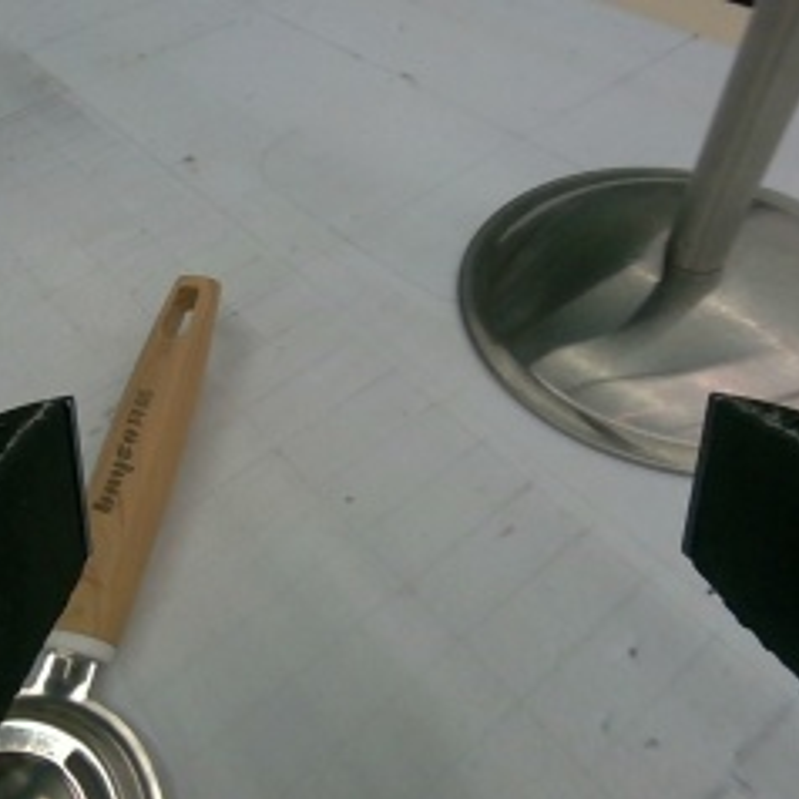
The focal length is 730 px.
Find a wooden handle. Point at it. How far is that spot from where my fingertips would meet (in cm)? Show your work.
Where the fingertips would meet: pixel (365, 444), depth ≈ 11.2 cm
Wooden handle: pixel (132, 478), depth ≈ 19.6 cm
Forward = object depth - fingertip depth = 19.6 - 11.2 = 8.4 cm
Right of the fingertips ≈ -5.6 cm
Down from the fingertips ≈ 1.4 cm
Distance = √(forward² + right² + down²) = √(8.4² + (-5.6)² + 1.4²) = 10.2 cm
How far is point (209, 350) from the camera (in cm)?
22.8
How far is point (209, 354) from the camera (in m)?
0.25
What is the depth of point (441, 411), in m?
0.23
